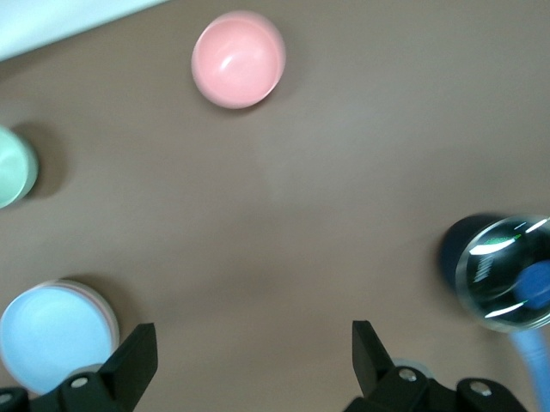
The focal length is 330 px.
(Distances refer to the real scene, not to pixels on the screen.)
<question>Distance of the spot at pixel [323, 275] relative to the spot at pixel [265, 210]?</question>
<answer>Straight line: 6.1 in.</answer>
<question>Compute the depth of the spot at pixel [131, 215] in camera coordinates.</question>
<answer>It's about 23.2 in away.</answer>
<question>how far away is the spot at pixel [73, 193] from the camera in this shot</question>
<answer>23.2 in, roughly.</answer>
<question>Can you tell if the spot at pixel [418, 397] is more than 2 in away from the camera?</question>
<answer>Yes</answer>
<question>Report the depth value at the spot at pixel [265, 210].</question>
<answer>22.7 in or so.</answer>
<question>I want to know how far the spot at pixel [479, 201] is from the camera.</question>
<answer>Depth: 22.1 in.</answer>
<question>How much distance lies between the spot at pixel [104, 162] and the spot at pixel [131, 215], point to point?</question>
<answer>4.1 in</answer>
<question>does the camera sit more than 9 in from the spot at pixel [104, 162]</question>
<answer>Yes</answer>
